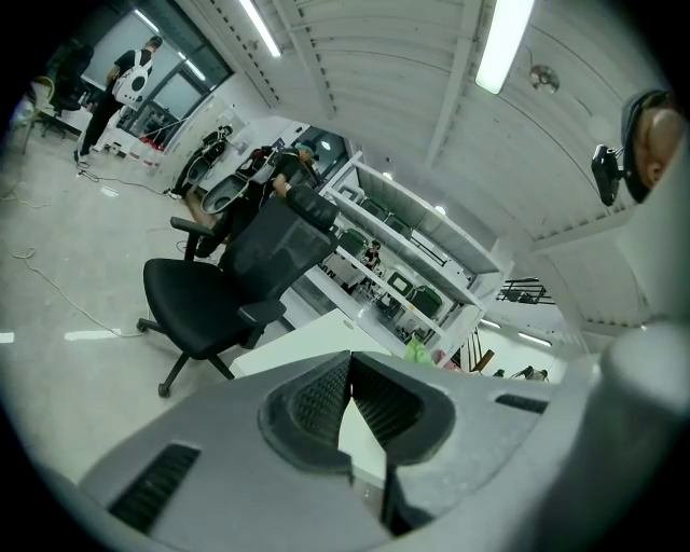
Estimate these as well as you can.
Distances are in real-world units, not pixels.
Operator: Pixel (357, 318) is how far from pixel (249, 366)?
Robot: Just about 1.34m.
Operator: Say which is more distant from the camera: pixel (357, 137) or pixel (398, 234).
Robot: Probably pixel (357, 137).
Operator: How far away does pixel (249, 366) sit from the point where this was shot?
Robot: The depth is 0.19m.
